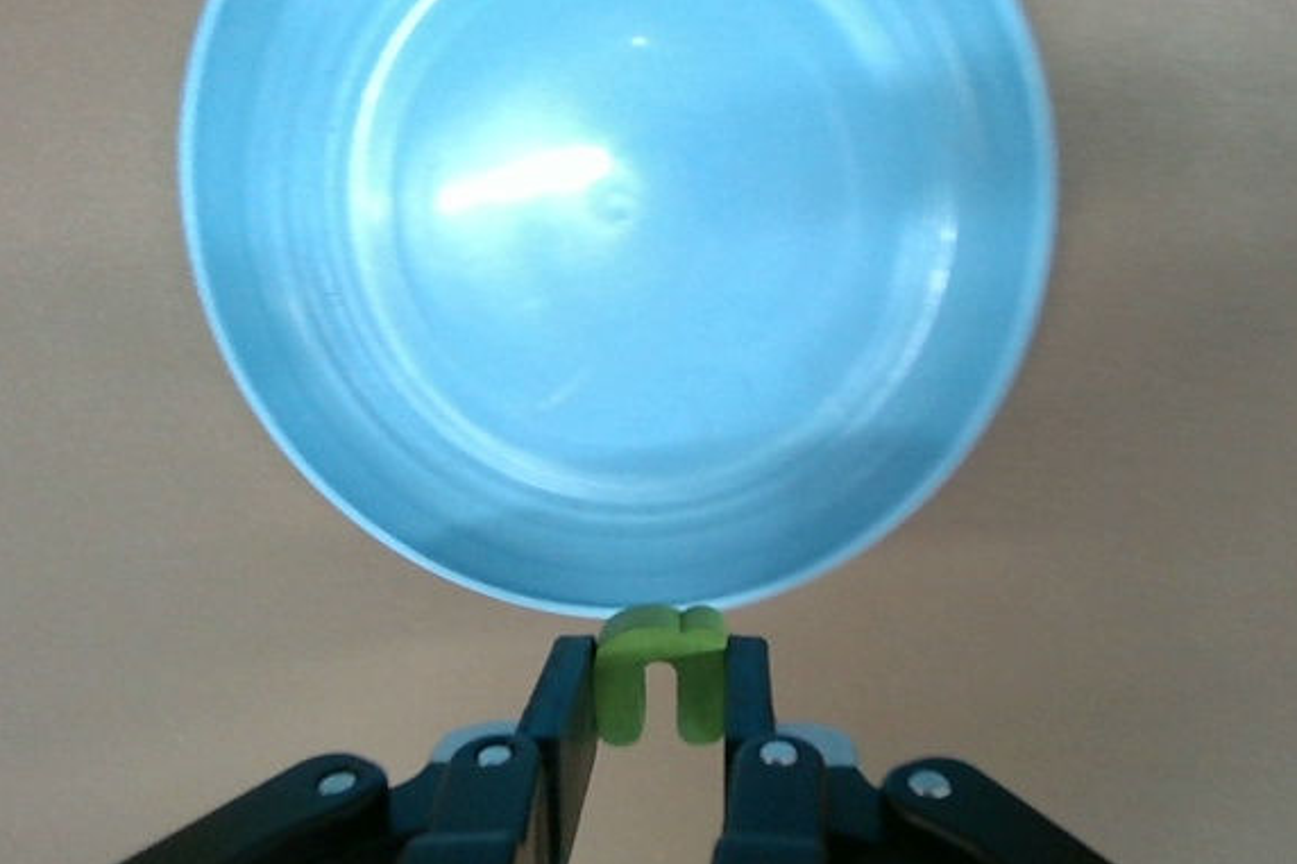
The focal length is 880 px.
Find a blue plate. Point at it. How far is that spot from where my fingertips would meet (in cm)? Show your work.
Where the fingertips would meet: pixel (657, 720), depth ≈ 16.4 cm
Blue plate: pixel (617, 162), depth ≈ 21.9 cm
Forward = object depth − fingertip depth = 21.9 − 16.4 = 5.5 cm
Right of the fingertips ≈ -1.3 cm
Down from the fingertips ≈ -11.9 cm
Total distance = √(forward² + right² + down²) = √(5.5² + (-1.3)² + (-11.9)²) = 13.2 cm
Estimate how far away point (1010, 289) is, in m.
0.203
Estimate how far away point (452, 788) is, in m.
0.110
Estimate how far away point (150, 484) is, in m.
0.250
